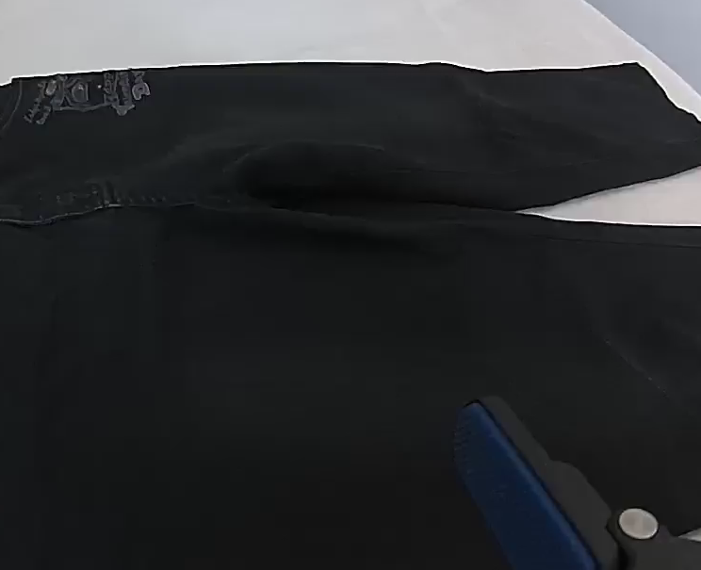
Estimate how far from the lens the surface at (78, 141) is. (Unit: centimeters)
37.3 centimeters

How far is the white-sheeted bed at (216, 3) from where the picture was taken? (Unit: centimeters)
63.7 centimeters

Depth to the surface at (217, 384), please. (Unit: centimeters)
24.6 centimeters

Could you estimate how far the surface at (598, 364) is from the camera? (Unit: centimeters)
28.6 centimeters

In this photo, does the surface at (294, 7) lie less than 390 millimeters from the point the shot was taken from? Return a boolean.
false

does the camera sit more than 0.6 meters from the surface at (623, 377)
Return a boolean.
false

